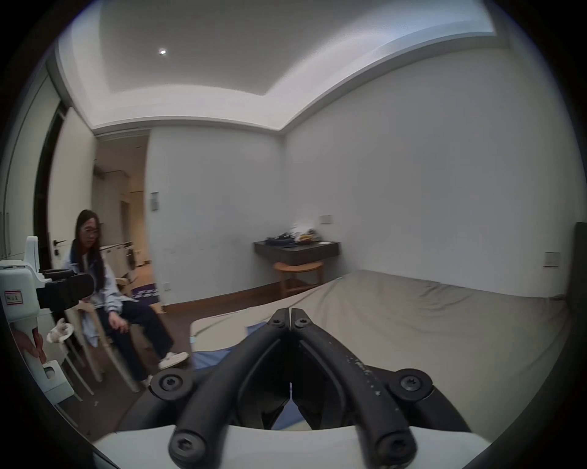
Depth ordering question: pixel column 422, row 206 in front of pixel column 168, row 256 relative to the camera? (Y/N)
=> Y
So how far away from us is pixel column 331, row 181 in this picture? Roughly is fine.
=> 1.8 m
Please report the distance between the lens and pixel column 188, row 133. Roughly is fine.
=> 1.6 m
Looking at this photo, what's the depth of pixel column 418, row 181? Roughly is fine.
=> 1.0 m
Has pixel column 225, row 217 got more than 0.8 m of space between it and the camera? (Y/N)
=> Y
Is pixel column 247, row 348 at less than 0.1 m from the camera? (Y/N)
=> Y
